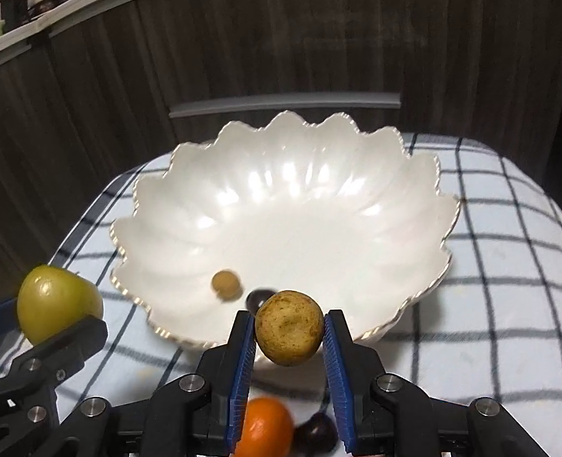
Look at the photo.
The spot at (129, 434) sits 0.06 metres from the camera.
The estimated distance from the spot at (206, 125) to the spot at (180, 227) is 0.57 metres.
Along the camera's viewing axis, the spot at (206, 125) is 0.81 metres out.
